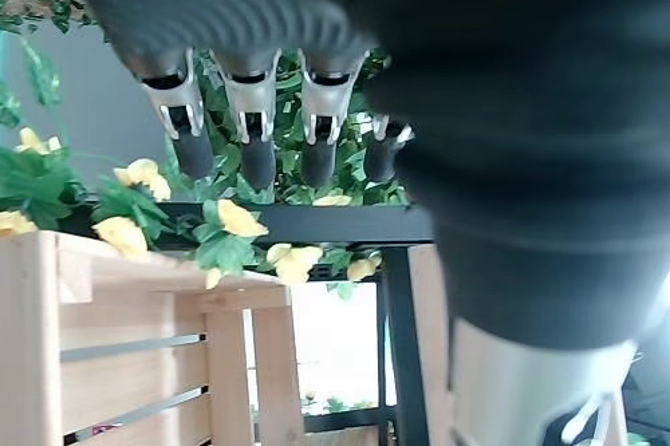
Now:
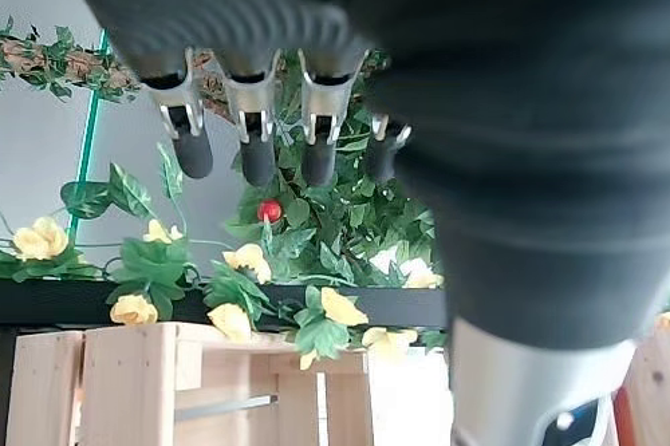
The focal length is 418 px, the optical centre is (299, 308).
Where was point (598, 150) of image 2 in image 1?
on the gripper
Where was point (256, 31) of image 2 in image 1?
on the gripper
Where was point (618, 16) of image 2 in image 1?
on the gripper
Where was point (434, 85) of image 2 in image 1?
on the gripper
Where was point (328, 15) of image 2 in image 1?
on the gripper
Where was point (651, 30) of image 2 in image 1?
on the gripper
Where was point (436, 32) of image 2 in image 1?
on the gripper
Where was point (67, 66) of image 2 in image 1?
out of view
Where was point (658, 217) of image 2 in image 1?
on the gripper
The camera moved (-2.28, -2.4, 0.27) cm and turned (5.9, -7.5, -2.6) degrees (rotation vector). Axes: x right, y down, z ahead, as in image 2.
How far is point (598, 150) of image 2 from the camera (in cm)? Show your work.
Same point in image 1: it moves with the camera, so can't triangulate
Estimated depth ≈ 4.6 cm
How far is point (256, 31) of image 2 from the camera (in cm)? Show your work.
Same point in image 1: it moves with the camera, so can't triangulate
Estimated depth ≈ 7.0 cm
